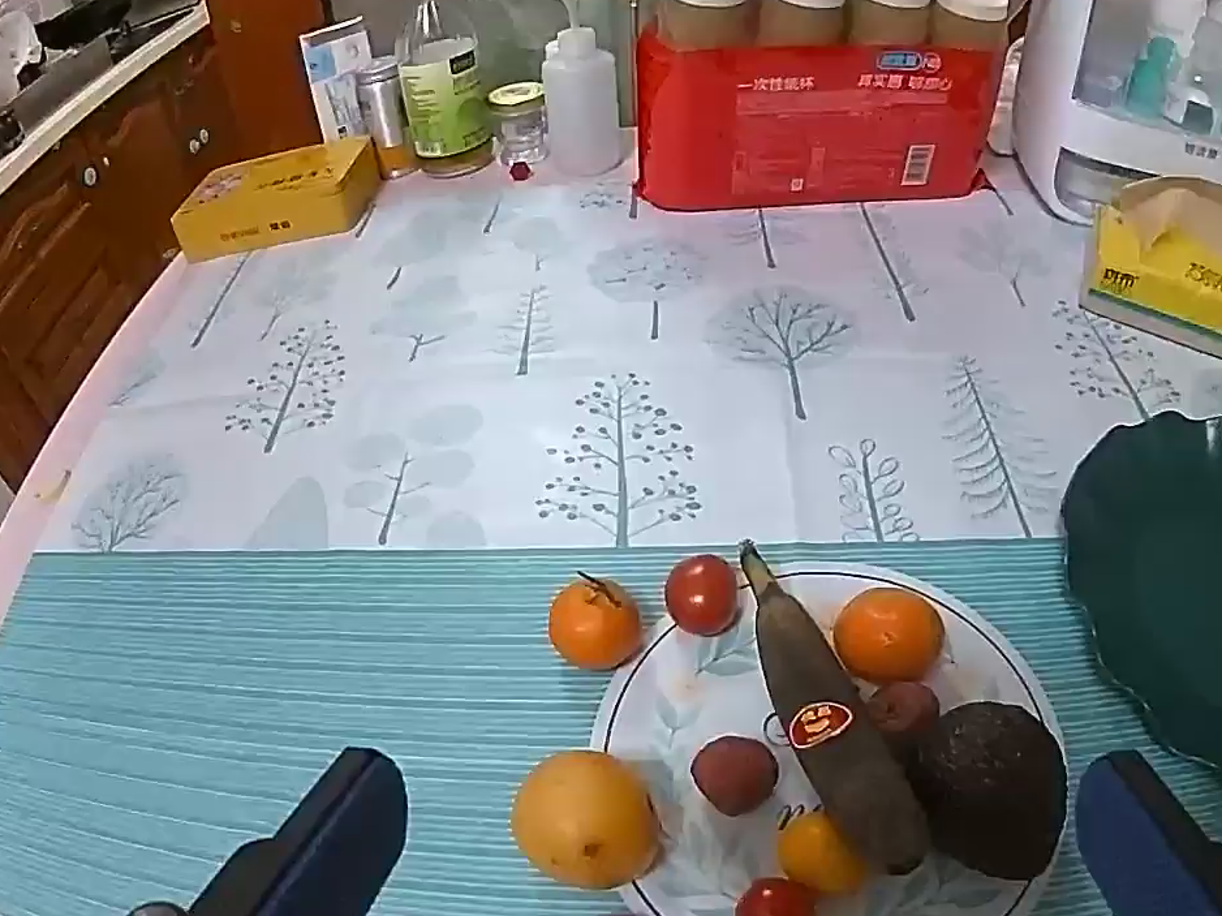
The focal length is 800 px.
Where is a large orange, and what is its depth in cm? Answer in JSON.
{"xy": [891, 632], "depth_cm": 32.3}
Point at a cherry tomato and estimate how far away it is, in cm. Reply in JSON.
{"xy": [775, 908], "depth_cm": 26.4}
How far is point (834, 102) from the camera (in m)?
0.517
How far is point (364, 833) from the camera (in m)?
0.094
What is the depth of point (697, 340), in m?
0.489
